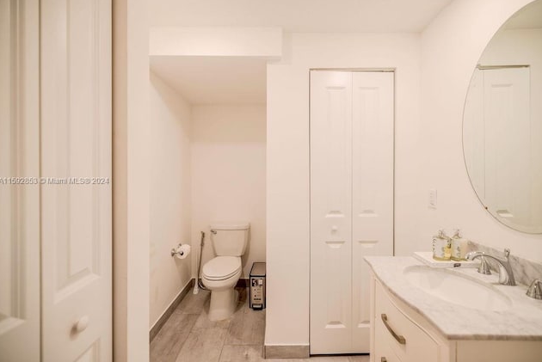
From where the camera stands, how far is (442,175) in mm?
1521

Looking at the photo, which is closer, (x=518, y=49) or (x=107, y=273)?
(x=107, y=273)

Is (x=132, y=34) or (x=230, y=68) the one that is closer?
(x=132, y=34)

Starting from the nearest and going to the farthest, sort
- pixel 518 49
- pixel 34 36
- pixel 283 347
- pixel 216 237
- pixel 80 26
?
pixel 34 36
pixel 80 26
pixel 518 49
pixel 283 347
pixel 216 237

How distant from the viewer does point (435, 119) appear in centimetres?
158

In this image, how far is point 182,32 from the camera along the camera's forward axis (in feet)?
5.57

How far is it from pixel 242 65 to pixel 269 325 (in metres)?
1.99

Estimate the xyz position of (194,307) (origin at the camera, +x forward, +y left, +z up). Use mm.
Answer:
(2386, 774, -1287)

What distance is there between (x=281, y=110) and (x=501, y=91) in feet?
3.93

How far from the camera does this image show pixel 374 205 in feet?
5.81

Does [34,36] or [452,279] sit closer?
[34,36]

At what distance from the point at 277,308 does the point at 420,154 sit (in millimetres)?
1566

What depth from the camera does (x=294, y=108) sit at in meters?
1.74

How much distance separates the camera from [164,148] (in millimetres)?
2154

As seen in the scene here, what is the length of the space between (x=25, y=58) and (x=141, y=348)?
1.00 metres

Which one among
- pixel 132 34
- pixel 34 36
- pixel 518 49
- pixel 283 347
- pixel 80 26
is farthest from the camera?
pixel 283 347

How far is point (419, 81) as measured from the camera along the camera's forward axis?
69.1 inches

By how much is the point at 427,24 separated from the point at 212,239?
2695 millimetres

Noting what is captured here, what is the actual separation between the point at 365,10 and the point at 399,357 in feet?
6.32

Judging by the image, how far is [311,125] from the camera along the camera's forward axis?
1.76 metres

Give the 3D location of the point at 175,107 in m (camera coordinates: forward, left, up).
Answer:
(2.38, 0.97, 0.74)

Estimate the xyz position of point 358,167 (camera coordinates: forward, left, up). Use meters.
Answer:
(1.76, -0.66, 0.10)

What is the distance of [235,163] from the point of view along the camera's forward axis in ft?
9.48
